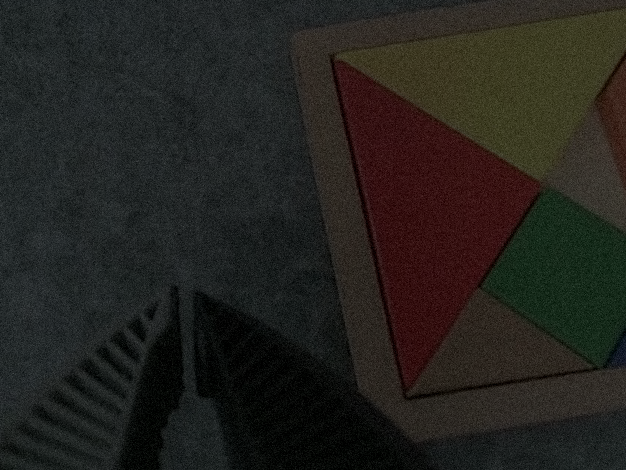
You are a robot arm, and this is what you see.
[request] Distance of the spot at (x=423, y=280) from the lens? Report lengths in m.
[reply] From where the picture was taken, the spot at (x=423, y=280) is about 0.176m away.
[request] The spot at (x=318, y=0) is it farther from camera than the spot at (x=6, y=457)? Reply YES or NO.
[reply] YES
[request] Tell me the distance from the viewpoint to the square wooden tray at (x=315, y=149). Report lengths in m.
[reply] The distance between the lens and the square wooden tray at (x=315, y=149) is 0.181m.
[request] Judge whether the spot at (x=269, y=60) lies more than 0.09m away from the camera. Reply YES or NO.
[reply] YES
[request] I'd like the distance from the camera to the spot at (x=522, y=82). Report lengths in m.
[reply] Measured from the camera, the spot at (x=522, y=82) is 0.190m away.
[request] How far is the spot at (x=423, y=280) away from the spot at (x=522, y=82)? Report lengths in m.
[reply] The distance from the spot at (x=423, y=280) to the spot at (x=522, y=82) is 0.062m.
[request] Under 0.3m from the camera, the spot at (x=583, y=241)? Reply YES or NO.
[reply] YES
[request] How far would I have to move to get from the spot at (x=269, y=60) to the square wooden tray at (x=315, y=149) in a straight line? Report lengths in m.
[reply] The spot at (x=269, y=60) and the square wooden tray at (x=315, y=149) sit about 0.030m from each other.
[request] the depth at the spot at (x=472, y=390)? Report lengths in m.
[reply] The picture puts the spot at (x=472, y=390) at a depth of 0.173m.
